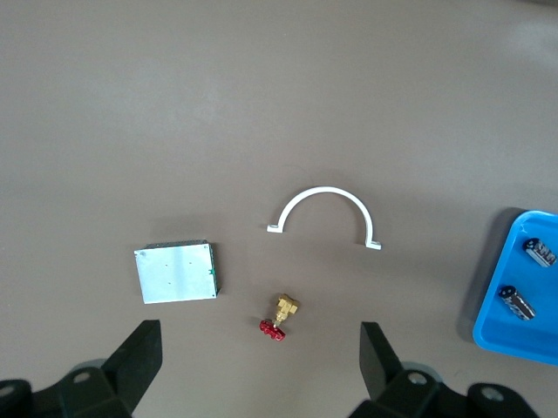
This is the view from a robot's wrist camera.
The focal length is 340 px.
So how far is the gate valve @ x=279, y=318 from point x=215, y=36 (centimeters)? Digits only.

49.2

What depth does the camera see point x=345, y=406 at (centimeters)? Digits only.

66.3

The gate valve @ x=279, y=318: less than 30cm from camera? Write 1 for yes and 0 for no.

0

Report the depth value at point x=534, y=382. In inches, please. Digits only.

25.5

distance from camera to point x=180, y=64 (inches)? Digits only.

21.9

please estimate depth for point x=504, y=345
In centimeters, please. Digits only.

60.8

